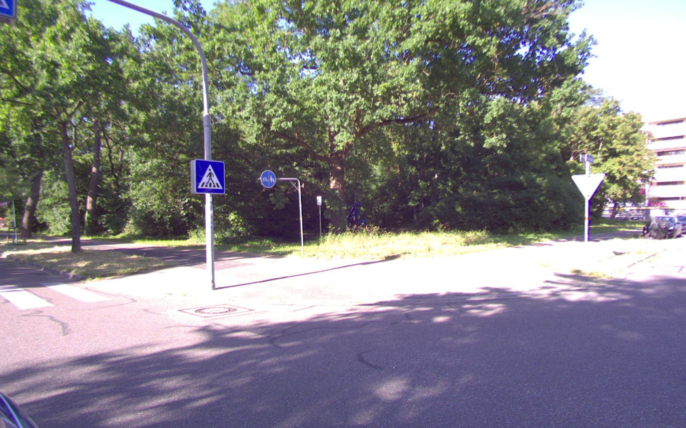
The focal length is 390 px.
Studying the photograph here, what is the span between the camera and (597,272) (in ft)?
35.6

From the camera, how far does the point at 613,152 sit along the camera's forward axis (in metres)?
40.1

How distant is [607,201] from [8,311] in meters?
48.5

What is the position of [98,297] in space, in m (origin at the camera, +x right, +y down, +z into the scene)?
(-5.26, 1.75, 8.27)

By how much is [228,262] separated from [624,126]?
38035 mm

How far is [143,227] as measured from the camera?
27611 mm

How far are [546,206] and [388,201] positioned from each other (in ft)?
77.8

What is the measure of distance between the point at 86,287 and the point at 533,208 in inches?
1030

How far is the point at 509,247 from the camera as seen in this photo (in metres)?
17.8

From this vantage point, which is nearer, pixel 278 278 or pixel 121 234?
pixel 278 278

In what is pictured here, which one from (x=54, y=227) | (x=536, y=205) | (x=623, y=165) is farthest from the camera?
(x=54, y=227)

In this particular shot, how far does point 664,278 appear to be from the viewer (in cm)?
1034

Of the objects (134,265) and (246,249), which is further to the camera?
(246,249)

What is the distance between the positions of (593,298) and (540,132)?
13.1m

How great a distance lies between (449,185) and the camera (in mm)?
33173

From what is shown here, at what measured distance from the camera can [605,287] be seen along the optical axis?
9169 mm

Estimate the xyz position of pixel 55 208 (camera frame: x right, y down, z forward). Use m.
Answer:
(-29.24, -0.51, 38.88)

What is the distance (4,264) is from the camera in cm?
1578

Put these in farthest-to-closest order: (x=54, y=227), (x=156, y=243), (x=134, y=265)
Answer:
(x=54, y=227) > (x=156, y=243) > (x=134, y=265)

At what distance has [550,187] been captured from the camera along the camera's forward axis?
89.2ft

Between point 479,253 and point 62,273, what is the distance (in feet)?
47.1

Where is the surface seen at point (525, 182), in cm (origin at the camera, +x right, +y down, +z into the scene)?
(1267, -214, 2820)
